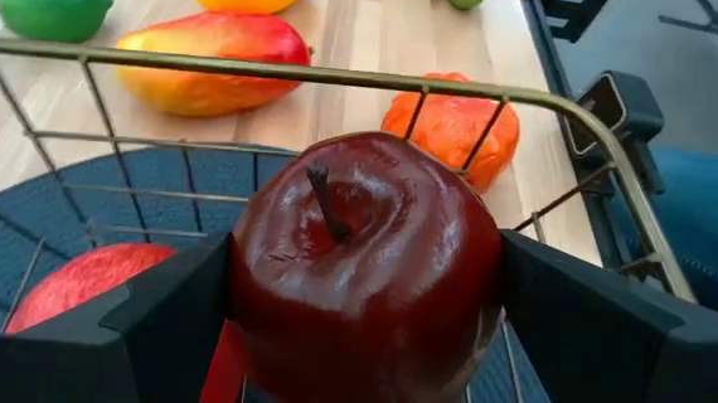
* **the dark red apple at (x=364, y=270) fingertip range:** 2.9 centimetres
